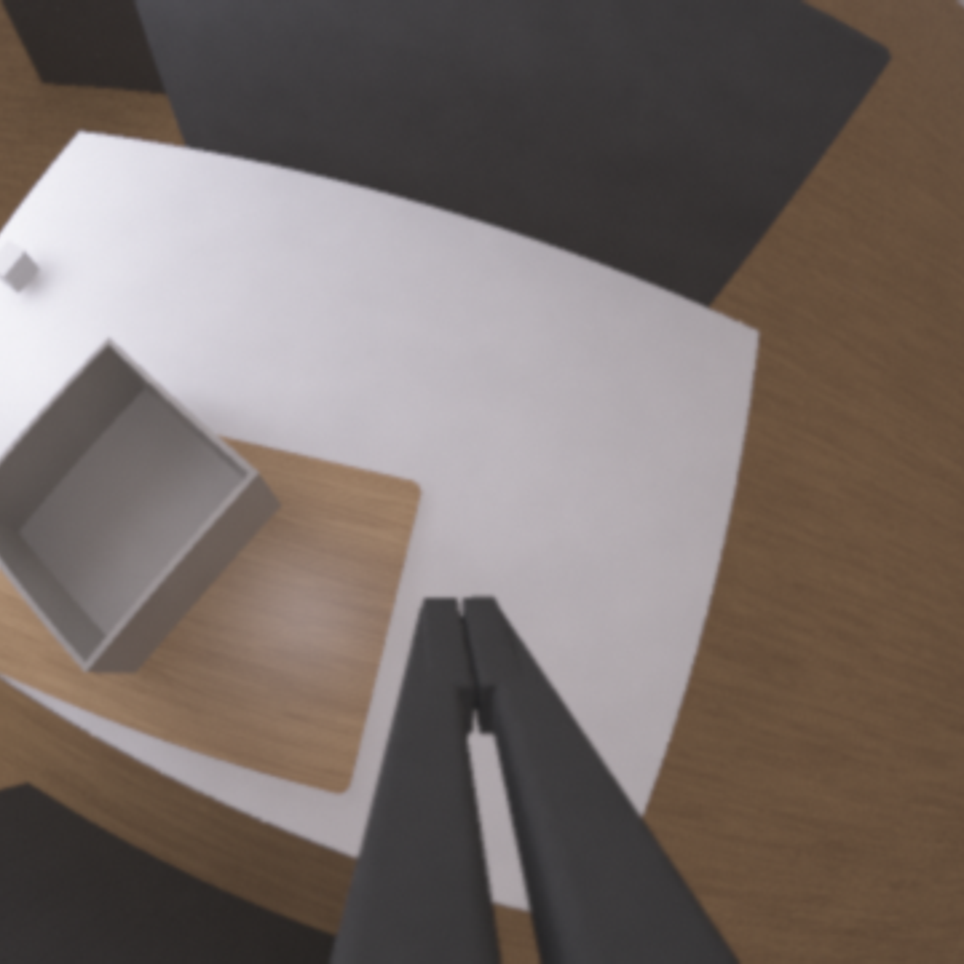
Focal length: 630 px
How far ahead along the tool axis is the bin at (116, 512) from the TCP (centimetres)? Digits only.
29.4
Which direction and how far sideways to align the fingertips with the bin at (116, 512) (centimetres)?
left by 23.4
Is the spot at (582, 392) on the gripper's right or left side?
right
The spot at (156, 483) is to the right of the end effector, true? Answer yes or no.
No
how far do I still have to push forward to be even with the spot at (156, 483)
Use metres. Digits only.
0.305
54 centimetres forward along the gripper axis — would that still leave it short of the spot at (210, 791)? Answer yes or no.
No
